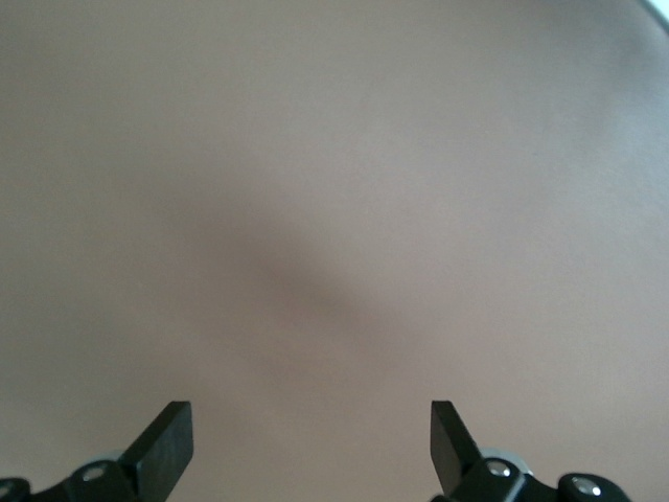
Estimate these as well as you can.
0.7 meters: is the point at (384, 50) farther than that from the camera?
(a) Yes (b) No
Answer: b
